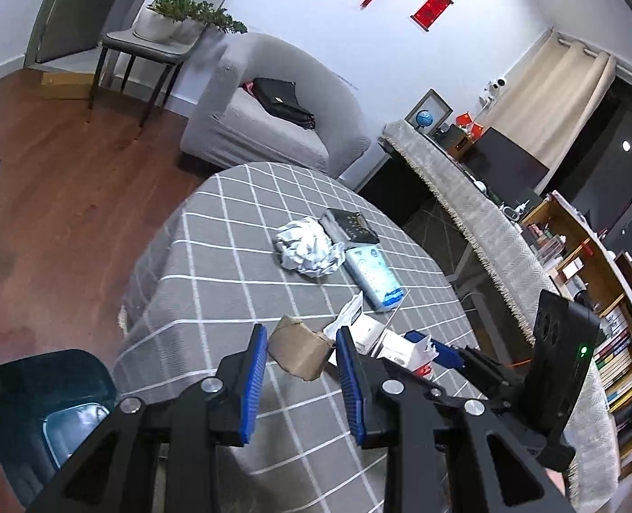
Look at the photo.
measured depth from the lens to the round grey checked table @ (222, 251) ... 20.8 cm.
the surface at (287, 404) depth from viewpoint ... 15.8 cm.
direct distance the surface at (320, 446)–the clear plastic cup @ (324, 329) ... Not in frame.
